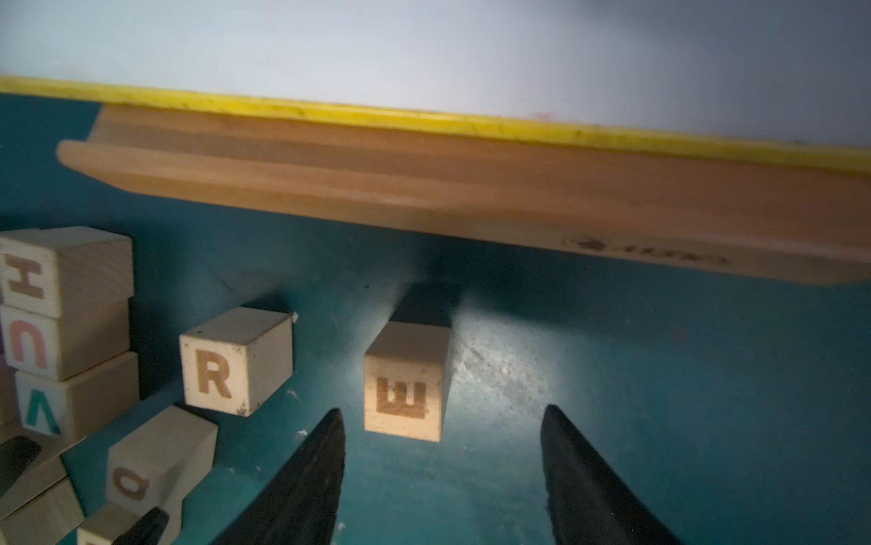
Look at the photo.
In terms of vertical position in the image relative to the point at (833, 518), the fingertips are further up.
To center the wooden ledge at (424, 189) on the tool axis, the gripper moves 0.1 inches left and 2.8 inches up.
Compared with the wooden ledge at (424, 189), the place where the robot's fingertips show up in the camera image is lower.
